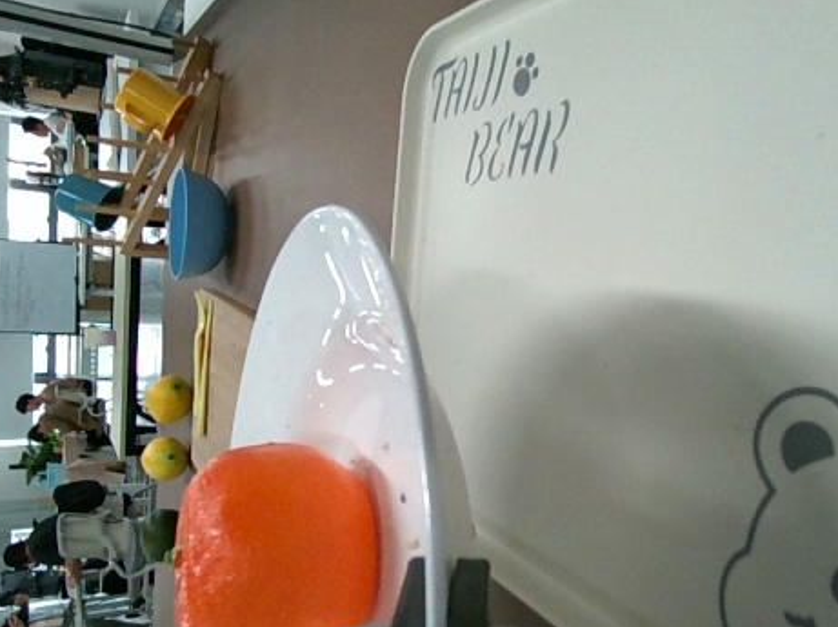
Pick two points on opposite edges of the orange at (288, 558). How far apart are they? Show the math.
True size ≈ 6.0 cm
Endpoints: (177, 552), (379, 564)
Size in the image = √((379 − 177)² + (564 − 552)²) = 202 px
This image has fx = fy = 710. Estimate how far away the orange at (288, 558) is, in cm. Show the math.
Depth = focal length × true size / size in the image = 710 × 6.0 / 202 = 21.1 cm
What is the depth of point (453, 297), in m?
0.371
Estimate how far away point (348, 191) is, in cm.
51.8
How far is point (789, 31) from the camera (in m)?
0.206
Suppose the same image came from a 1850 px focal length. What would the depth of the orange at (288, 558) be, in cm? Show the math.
Depth = focal length × true size / size in the image = 1850 × 6.0 / 202 = 55.0 cm
